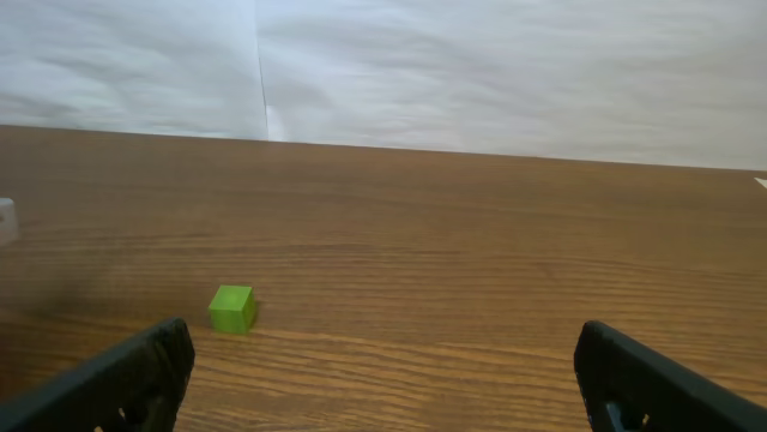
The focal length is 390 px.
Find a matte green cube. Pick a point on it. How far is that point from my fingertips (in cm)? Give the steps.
Where the fingertips would meet: at (382, 341), depth ≈ 9.9 cm
Matte green cube: at (233, 307), depth ≈ 30.2 cm
Forward = object depth - fingertip depth = 30.2 - 9.9 = 20.3 cm
Right of the fingertips ≈ -11.5 cm
Down from the fingertips ≈ 3.7 cm
Distance = √(forward² + right² + down²) = √(20.3² + (-11.5)² + 3.7²) = 23.6 cm
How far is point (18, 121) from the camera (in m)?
0.67
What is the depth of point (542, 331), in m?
0.33
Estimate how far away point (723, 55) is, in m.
0.54
